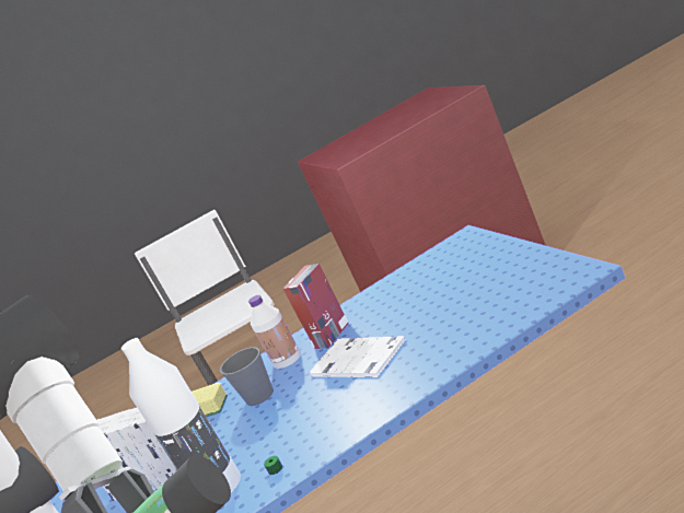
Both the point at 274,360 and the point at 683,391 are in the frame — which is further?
the point at 683,391

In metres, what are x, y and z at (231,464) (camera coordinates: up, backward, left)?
(-0.362, -1.298, 0.192)

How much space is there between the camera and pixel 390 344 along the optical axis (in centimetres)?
149.0

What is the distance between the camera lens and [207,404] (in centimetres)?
154.8

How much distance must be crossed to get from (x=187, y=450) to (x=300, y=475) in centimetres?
19.2

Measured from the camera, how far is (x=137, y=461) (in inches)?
53.89

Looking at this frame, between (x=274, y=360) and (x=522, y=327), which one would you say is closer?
(x=522, y=327)

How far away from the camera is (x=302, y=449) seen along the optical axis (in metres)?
1.311

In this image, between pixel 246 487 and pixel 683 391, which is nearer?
pixel 246 487

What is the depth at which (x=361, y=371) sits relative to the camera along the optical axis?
4.733 feet

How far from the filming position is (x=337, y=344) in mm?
1585

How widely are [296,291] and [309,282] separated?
0.126ft

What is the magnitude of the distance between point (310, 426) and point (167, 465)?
0.271 meters

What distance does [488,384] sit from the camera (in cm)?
287.4

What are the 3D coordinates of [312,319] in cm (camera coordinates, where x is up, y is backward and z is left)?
(-13.4, -158.3, 6.2)

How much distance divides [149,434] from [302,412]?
0.285 m

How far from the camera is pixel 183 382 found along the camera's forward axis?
1242 millimetres
